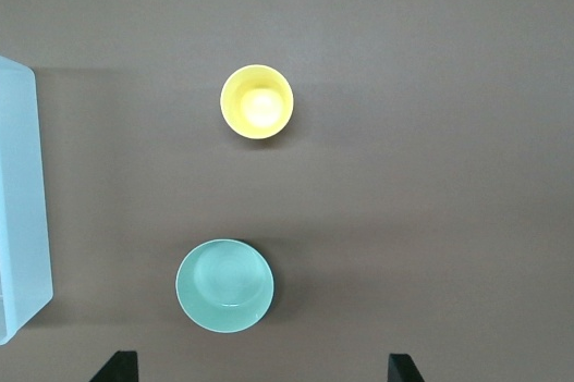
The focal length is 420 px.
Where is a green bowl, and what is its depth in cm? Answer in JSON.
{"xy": [224, 285], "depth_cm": 56.6}
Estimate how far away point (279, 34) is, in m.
0.51
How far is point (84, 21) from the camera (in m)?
0.51
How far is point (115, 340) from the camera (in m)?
0.58
